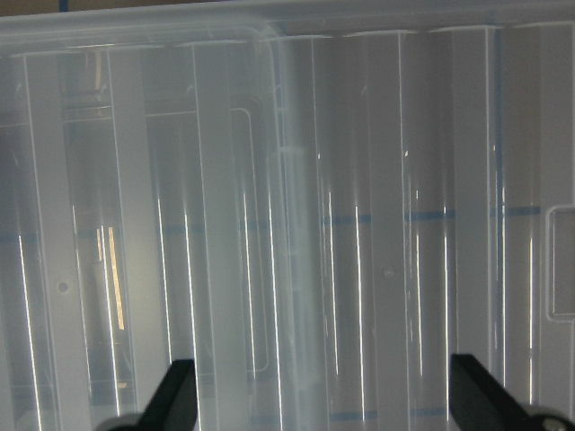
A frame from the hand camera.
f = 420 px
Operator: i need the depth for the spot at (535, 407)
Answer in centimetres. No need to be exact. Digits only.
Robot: 31
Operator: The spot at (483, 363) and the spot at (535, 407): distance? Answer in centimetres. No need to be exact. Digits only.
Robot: 6
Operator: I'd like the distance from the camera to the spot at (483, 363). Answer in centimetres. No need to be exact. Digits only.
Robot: 30
